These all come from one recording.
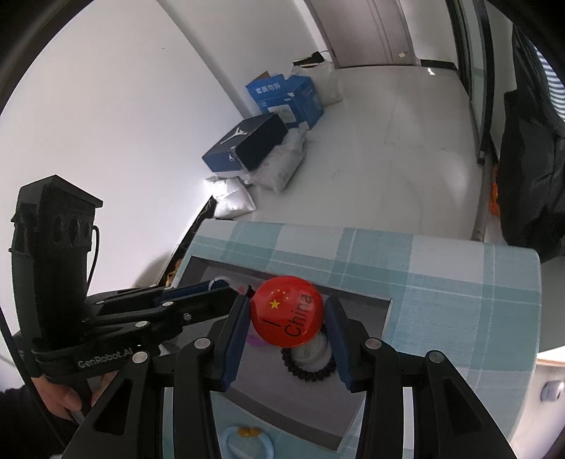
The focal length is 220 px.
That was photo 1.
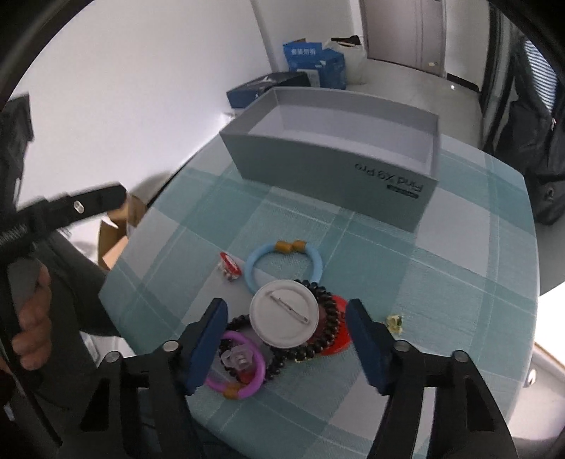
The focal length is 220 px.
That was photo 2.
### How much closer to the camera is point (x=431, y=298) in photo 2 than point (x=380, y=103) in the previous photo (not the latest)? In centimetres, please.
90.9 cm

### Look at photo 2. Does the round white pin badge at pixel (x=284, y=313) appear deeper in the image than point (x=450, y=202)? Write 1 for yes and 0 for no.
0

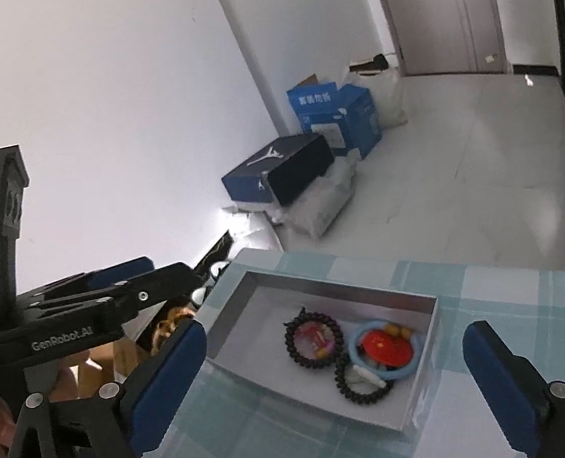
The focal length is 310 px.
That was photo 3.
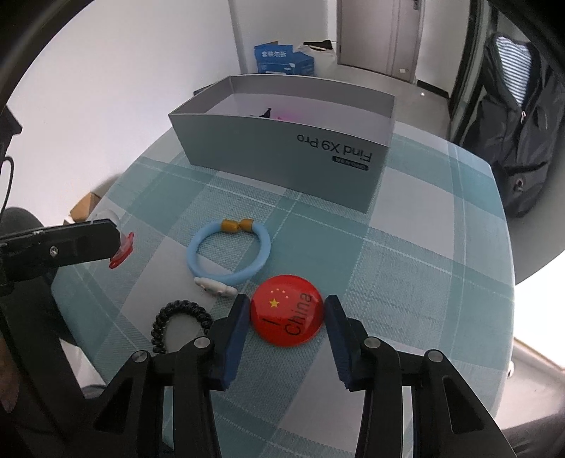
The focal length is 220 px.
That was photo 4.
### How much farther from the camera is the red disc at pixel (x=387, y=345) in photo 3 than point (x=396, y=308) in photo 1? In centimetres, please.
6.8 cm

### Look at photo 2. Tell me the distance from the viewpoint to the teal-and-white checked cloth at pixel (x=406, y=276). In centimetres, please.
Approx. 14.3 cm

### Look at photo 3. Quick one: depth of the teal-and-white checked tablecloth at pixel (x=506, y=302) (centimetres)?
Approx. 21.3 cm

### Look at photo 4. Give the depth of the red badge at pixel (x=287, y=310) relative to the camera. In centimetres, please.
Approx. 11.4 cm

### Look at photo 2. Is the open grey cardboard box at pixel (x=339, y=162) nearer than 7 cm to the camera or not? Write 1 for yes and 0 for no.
0

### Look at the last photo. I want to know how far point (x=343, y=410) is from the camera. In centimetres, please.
Approx. 9.3 cm

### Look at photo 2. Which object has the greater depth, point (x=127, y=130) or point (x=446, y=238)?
Point (x=127, y=130)

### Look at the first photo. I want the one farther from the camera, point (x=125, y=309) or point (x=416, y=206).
Point (x=416, y=206)

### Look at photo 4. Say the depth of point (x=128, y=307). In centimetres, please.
Approx. 12.8 cm

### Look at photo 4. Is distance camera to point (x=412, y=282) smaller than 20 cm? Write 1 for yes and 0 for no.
1

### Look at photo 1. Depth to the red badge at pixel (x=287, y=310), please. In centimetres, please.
Approx. 11.4 cm

